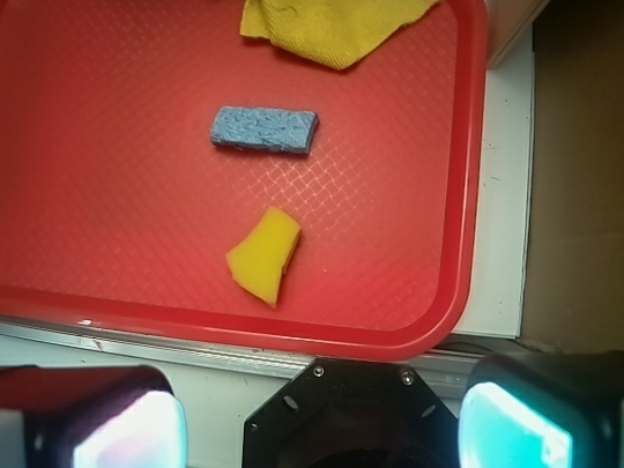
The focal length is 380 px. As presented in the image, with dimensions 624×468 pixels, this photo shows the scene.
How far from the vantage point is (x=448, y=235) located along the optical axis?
0.27m

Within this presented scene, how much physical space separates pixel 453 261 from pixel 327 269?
88 mm

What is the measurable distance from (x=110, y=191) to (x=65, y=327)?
10.6 cm

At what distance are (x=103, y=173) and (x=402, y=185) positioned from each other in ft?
0.72

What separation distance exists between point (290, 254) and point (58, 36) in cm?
26.0

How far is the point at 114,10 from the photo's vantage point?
293 mm

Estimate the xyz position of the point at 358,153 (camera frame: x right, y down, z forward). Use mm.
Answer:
(34, -59, 279)

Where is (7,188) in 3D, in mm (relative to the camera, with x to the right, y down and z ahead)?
(-236, -36, 280)

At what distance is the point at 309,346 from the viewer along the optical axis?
0.25 metres

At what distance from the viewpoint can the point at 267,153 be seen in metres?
0.28

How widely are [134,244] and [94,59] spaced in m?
0.15

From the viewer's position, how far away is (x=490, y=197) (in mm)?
276

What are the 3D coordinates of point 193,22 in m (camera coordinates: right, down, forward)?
(-0.091, -0.163, 0.291)

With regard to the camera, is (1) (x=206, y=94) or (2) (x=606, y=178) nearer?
(2) (x=606, y=178)

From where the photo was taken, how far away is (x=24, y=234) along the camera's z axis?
0.907 ft

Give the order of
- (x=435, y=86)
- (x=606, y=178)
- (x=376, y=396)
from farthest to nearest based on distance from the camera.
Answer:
(x=435, y=86)
(x=376, y=396)
(x=606, y=178)

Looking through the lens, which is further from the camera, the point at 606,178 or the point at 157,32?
the point at 157,32

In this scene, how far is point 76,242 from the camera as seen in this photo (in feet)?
0.90

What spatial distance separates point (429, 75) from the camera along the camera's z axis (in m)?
0.28

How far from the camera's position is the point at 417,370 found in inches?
10.22

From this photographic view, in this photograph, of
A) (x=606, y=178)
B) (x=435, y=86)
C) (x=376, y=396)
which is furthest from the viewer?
(x=435, y=86)

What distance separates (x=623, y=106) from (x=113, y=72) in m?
0.34
